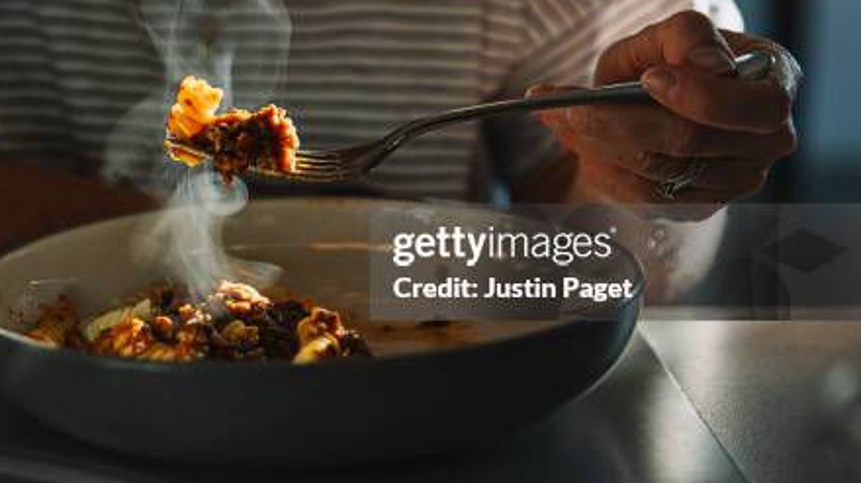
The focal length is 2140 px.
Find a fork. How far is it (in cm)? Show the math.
Position in the image: (402, 133)
Endpoints: (173, 145), (771, 57)
Apparent span = √((771 − 173)² + (145 − 57)²) = 604 px
Physical span ≈ 19.0 cm
Distance = focal length × physical span / apparent span = 2140 × 19.0 / 604 = 67.3 cm
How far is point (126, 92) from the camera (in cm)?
89.8
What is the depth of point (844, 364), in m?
0.61
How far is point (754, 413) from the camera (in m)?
0.57
